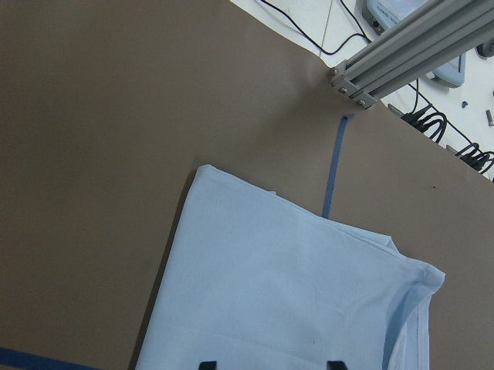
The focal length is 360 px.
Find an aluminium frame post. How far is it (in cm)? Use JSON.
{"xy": [409, 46], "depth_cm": 38.7}
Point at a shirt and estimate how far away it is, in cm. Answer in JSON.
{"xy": [293, 293], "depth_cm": 36.8}
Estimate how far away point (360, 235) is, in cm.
43.5
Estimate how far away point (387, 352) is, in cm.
41.1
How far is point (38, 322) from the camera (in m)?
0.26
